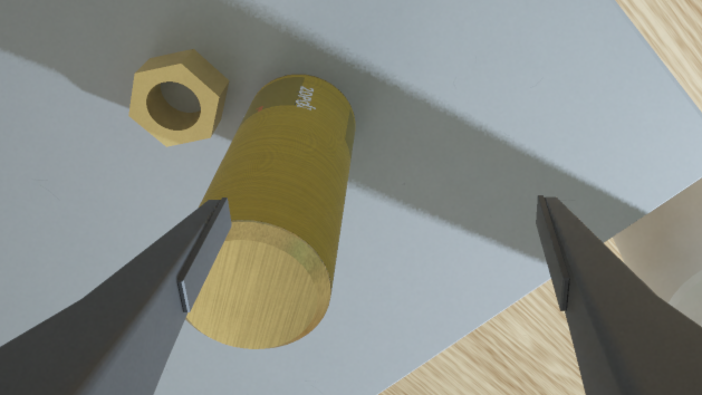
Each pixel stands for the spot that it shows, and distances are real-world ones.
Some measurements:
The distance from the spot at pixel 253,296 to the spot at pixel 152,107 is 14 centimetres.
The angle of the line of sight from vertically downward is 32 degrees.
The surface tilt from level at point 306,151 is 90 degrees.
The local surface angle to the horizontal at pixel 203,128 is 0 degrees.
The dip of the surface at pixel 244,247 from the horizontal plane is 0 degrees.
